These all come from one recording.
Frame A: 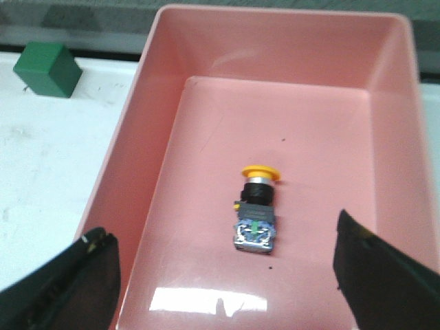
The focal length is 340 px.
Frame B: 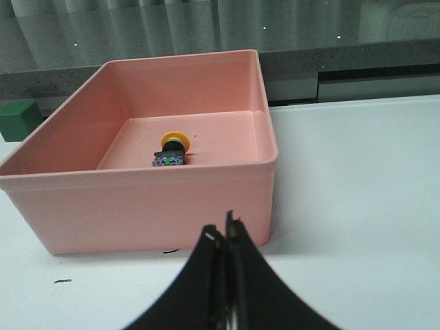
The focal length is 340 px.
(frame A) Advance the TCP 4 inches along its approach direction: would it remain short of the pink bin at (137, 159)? Yes
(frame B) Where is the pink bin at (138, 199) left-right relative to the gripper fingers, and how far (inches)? 2.8 inches to the left
